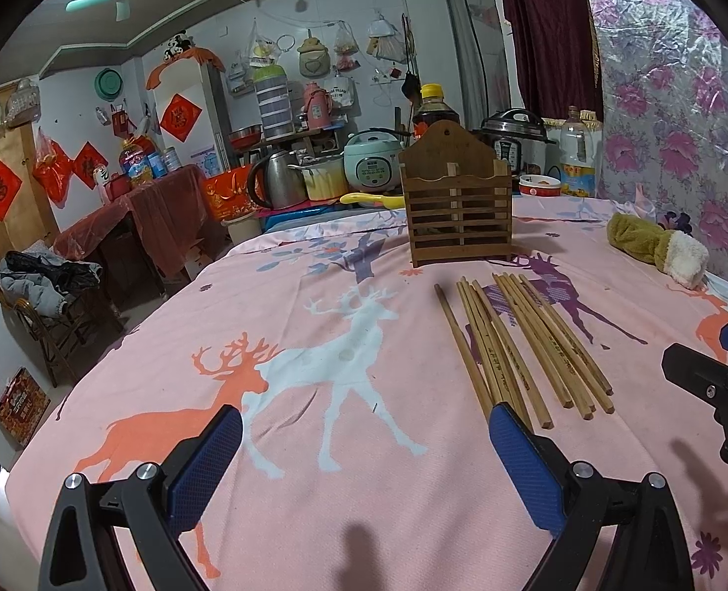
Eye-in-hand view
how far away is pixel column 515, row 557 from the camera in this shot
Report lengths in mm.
88 mm or so.
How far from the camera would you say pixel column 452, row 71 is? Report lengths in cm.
177.9 cm.
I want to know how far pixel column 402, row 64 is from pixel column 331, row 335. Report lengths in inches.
I'd say 99.5 in.
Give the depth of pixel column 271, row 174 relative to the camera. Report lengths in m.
About 1.033 m.
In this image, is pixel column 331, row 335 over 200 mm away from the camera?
Yep
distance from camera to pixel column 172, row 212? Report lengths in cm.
Estimated at 157.5 cm.
